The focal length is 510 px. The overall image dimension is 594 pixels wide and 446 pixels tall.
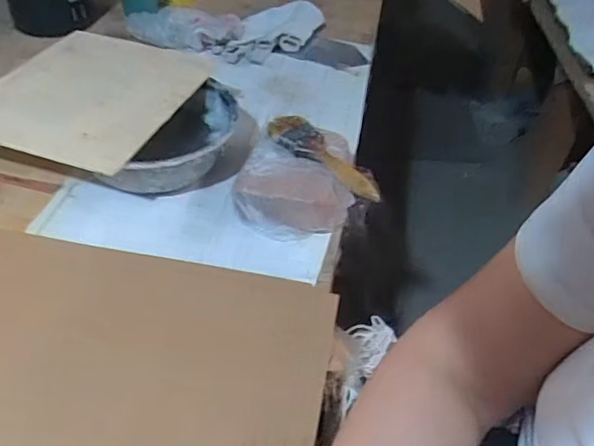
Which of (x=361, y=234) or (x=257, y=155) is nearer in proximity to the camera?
(x=257, y=155)

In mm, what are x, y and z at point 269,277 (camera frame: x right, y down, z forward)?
(-30, 61, 559)

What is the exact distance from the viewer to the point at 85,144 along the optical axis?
1.913 feet

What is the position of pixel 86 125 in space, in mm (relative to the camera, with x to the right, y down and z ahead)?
(-252, -117, 608)

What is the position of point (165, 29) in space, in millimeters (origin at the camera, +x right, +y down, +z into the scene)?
(-242, -357, 935)

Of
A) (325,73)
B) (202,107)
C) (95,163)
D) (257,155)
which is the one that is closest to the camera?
(95,163)

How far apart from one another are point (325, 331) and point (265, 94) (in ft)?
1.496

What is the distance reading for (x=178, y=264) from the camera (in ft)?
1.852

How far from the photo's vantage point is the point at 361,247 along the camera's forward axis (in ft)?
5.183

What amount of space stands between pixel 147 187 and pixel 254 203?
137mm

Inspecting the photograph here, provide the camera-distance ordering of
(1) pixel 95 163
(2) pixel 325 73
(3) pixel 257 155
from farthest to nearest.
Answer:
(2) pixel 325 73
(3) pixel 257 155
(1) pixel 95 163

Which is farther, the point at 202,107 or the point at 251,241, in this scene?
the point at 202,107

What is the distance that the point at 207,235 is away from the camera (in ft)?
2.050

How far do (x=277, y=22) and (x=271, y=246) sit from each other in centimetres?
50.1

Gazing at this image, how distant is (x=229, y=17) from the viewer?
89.3cm

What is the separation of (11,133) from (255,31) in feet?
1.522

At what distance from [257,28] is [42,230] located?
516mm

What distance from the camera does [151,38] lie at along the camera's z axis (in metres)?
0.973

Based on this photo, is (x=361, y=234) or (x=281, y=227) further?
(x=361, y=234)

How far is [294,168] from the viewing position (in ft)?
2.000

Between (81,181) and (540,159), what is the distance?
130.8 centimetres

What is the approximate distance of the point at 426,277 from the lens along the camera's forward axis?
1.605 m

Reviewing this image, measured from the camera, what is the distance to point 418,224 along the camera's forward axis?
1660 millimetres
